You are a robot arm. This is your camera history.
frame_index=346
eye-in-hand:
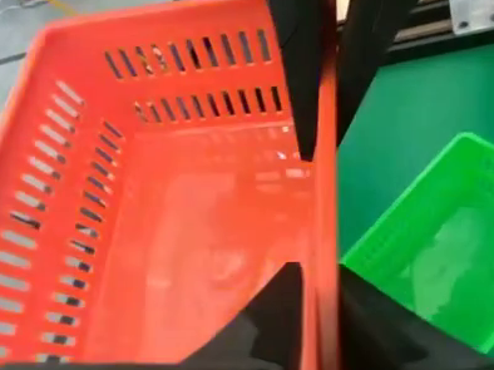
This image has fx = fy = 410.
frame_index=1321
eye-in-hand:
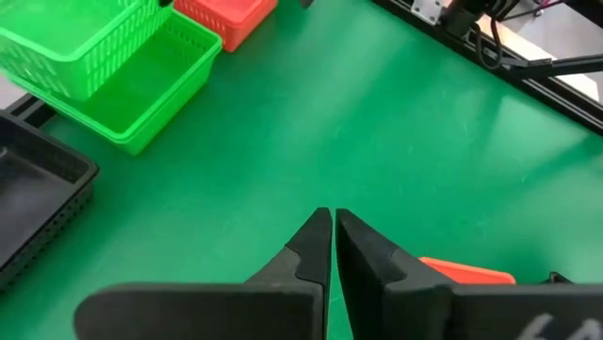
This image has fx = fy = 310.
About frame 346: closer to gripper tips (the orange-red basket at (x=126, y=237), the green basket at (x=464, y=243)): the orange-red basket
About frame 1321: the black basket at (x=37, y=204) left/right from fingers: 240mm left
